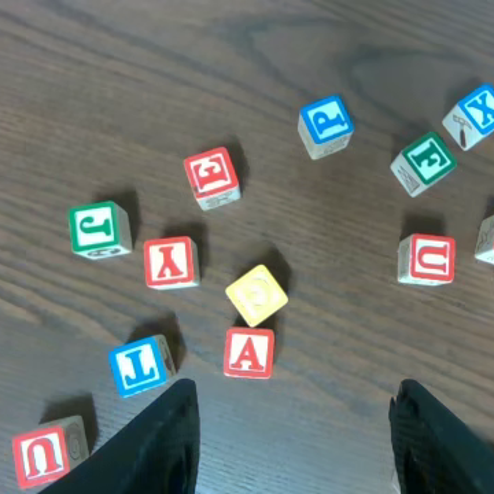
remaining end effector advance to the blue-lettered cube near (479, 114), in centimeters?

25.3 cm ahead.

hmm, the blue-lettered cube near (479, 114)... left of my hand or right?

From what I can see, right.

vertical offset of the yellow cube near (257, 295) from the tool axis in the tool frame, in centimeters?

It's 8.1 cm down in the gripper's frame.

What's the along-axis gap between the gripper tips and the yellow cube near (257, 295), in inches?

6.8 in forward.

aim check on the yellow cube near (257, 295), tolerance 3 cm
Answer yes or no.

no

